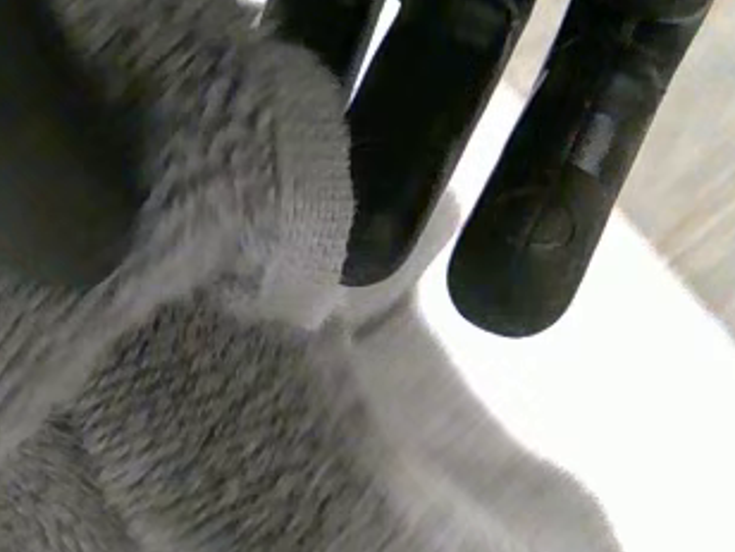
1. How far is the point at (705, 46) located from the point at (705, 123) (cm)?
Around 5.3 cm.
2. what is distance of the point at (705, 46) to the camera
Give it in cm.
Around 70.7 cm.
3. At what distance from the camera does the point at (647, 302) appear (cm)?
Around 67.5 cm.
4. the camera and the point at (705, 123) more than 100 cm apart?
No.
